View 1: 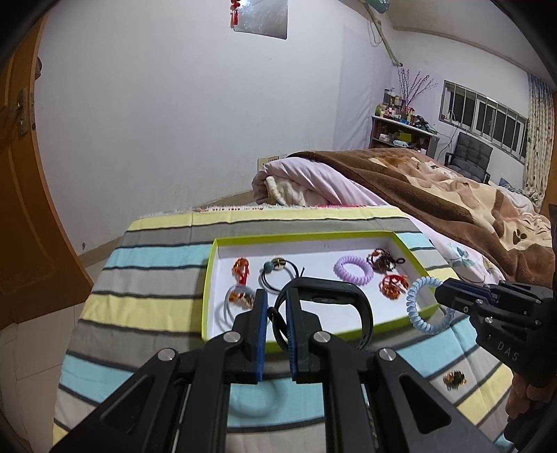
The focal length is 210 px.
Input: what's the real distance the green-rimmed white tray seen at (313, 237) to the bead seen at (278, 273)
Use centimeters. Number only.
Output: 7.2
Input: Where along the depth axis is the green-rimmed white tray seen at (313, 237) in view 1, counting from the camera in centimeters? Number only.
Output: 29.9
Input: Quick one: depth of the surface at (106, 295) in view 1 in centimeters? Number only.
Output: 21.6
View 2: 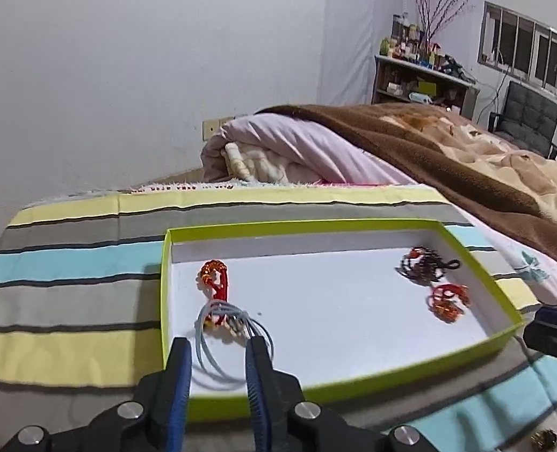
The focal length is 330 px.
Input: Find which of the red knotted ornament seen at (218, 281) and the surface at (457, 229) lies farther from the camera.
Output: surface at (457, 229)
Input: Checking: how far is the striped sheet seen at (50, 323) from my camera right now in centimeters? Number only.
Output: 19.0
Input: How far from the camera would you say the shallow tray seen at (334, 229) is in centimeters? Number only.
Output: 29.8
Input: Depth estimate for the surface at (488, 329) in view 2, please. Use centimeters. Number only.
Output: 24.4
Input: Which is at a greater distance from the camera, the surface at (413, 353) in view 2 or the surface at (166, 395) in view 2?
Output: surface at (413, 353) in view 2
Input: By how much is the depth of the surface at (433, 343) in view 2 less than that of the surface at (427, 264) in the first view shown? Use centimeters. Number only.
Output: 6.1
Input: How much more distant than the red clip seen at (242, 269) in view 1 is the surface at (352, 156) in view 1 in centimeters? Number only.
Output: 41.3
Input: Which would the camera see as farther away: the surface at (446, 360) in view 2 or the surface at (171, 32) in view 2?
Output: surface at (171, 32) in view 2
